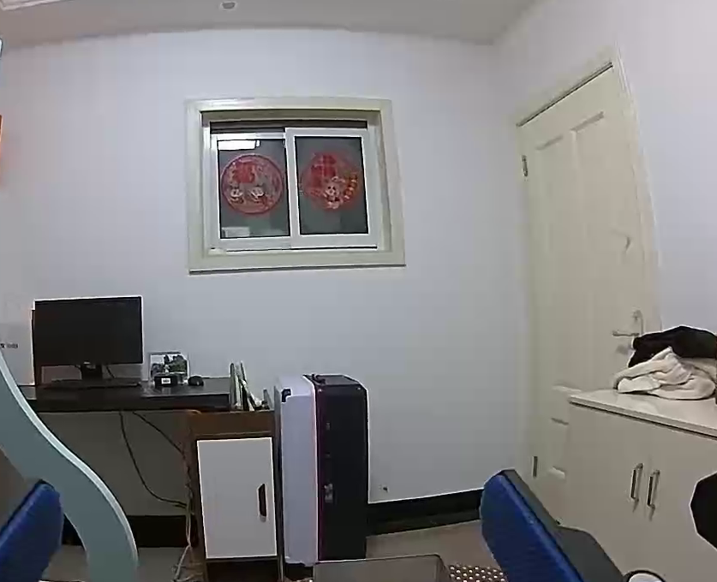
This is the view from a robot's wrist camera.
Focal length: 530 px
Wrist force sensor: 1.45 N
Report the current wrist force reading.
The wrist force sensor reads 1.45 N.

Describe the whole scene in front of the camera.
This is a room with white walls, a closed cream door and a small window with round red decorations. A dark desk holds a monitor, and a black and white case stands next to it. On the right, pale and dark cloths lie on top of a white cabinet.

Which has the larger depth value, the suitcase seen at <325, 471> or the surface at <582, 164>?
the surface at <582, 164>

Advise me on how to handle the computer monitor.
Hold it by its frame or stand with a gentle grip, and avoid pressing on the screen.

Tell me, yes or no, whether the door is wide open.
No, it's closed.

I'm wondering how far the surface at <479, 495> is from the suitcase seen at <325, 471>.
about 109cm

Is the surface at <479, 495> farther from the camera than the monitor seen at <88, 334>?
yes

